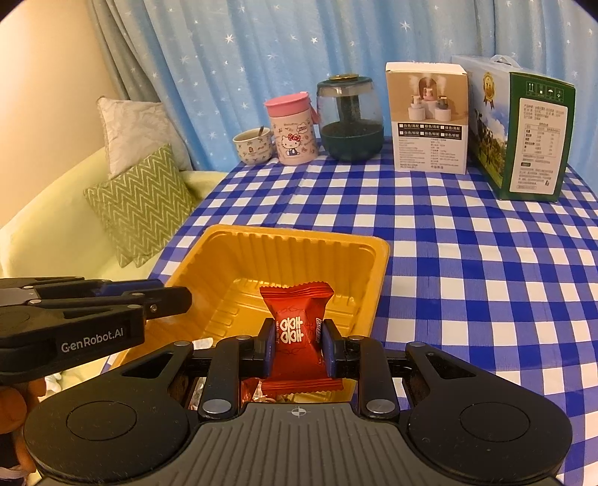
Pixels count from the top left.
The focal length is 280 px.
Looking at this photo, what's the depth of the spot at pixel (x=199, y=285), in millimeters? 309
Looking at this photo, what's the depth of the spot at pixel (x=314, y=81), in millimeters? 707
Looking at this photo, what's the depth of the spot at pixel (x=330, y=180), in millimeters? 486
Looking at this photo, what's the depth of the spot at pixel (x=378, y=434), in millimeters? 48
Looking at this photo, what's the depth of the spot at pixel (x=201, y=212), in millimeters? 500
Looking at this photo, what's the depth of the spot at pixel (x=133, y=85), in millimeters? 1057
